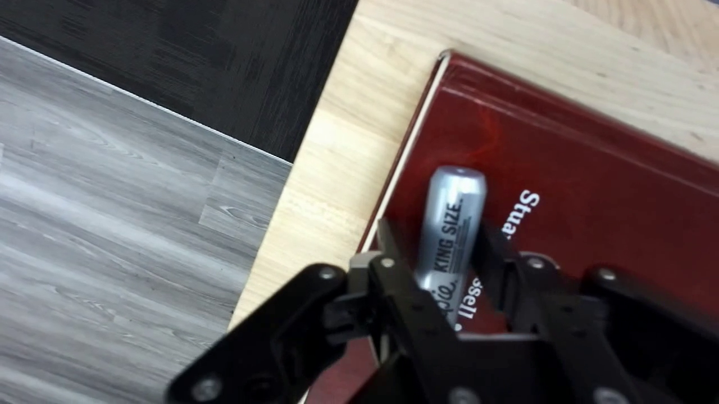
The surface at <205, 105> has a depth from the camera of 105.6 cm.
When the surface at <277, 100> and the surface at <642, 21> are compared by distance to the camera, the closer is the surface at <642, 21>.
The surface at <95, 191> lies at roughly 114.5 cm from the camera.
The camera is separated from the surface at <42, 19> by 100.0 cm.
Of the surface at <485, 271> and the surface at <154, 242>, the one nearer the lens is the surface at <485, 271>.
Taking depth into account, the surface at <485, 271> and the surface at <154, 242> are 122.9 cm apart.
